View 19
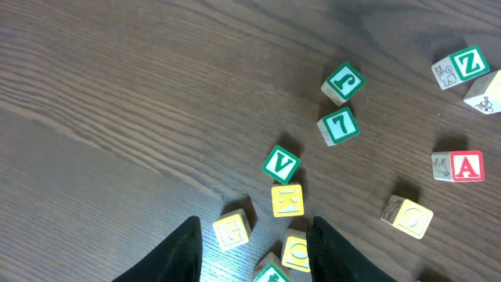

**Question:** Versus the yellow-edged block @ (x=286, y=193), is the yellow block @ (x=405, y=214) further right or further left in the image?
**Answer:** Right.

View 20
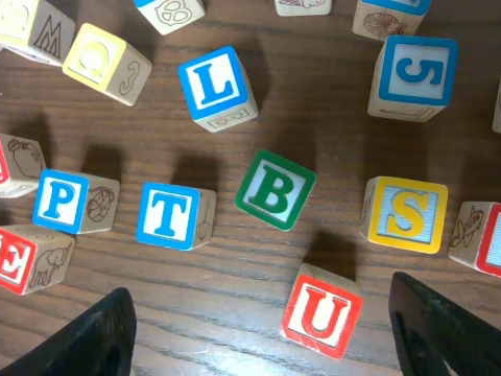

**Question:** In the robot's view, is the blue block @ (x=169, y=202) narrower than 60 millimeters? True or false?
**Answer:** True.

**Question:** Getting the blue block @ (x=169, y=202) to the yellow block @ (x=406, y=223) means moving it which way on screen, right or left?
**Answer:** Right.

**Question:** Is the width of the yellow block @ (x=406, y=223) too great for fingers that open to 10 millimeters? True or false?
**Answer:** True.

